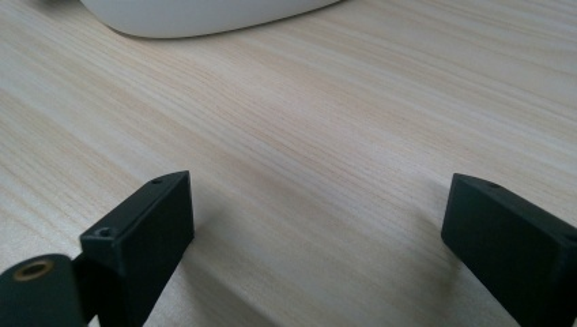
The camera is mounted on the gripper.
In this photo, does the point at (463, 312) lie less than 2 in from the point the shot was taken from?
No
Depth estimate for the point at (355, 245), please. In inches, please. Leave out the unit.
3.9
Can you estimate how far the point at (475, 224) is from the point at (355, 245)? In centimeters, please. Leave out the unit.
3.8
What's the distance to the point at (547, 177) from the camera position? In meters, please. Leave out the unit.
0.113
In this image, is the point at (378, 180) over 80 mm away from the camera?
Yes
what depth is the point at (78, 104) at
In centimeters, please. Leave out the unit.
12.8
